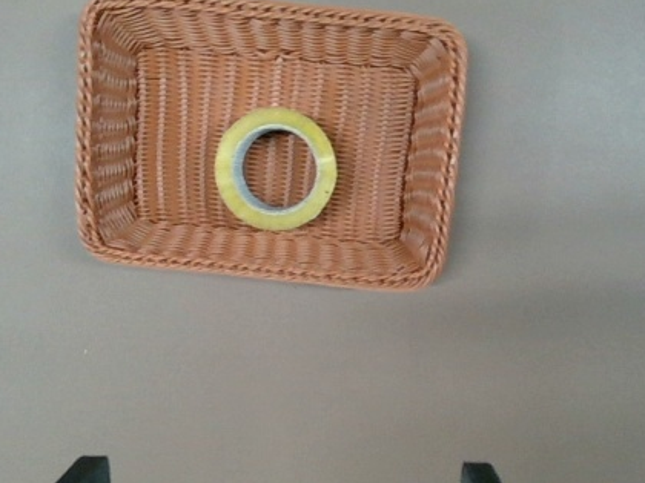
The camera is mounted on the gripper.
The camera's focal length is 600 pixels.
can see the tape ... yep
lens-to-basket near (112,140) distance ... 57.8 cm
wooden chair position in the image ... wooden chair not visible
